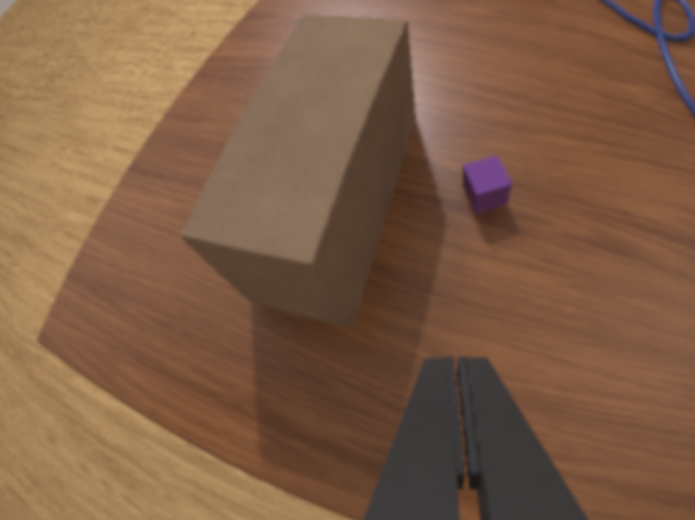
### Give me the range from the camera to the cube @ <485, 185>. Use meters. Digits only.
0.233

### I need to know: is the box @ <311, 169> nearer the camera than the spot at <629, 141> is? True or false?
true

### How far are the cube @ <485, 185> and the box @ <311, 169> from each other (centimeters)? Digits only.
10.0

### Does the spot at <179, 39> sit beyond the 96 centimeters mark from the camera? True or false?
true

